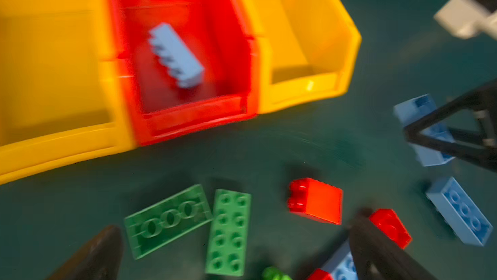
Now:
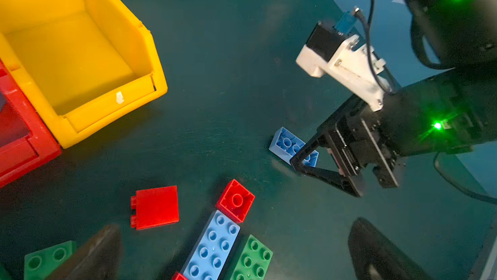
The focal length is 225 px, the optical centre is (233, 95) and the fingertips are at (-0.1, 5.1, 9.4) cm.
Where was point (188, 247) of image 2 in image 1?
[330, 250]
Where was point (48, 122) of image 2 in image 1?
[262, 87]
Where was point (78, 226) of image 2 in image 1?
[246, 182]
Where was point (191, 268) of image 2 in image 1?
[339, 275]
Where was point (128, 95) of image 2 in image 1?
[316, 86]
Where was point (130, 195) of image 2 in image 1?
[290, 176]
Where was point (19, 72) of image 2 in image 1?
[264, 39]
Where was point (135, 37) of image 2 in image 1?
[339, 33]
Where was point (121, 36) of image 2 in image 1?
[317, 28]
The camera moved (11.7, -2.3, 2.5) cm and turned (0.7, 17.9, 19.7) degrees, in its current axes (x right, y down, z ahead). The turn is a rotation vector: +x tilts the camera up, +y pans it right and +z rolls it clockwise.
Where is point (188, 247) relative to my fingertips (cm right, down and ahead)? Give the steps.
Match in image 1: (330, 250)
Lens distortion: small
Without the rotation = (330, 250) rotated by (-0.7, -17.9, -19.7) degrees = (297, 211)
Shift in x = 297 - 188 = 109 px
Pixels from centre = 297 - 233 = 64 px
Depth = (focal length × move right - pixels from centre × move ahead) / shift = (225 × 11.7 - 64 × 2.5) / 109 = (2632.5 - 160) / 109 = 2472.5 / 109 = 22.7 cm
Right of the camera ≈ -4.5 cm
Down from the camera ≈ 14.3 cm
Offset = (right, down, depth) - fingertips = (-4.5, 14.3, 22.7) - (-0.1, 5.1, 9.4) = (-4.4, 9.2, 13.3) cm
Between the fingers? no
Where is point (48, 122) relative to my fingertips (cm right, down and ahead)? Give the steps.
Match in image 1: (262, 87)
Lens distortion: small
Without the rotation = (262, 87) rotated by (-0.7, -17.9, -19.7) degrees = (188, 92)
Shift in x = 188 - 48 = 140 px
Pixels from centre = 188 - 233 = -45 px
Depth = (focal length × move right - pixels from centre × move ahead) / shift = (225 × 11.7 - (-45) × 2.5) / 140 = (2632.5 - (-112.5)) / 140 = 2745 / 140 = 19.6 cm
Right of the camera ≈ -16.1 cm
Down from the camera ≈ 2.1 cm
Offset = (right, down, depth) - fingertips = (-16.1, 2.1, 19.6) - (-0.1, 5.1, 9.4) = (-16.0, -3.0, 10.2) cm
Between the fingers? no
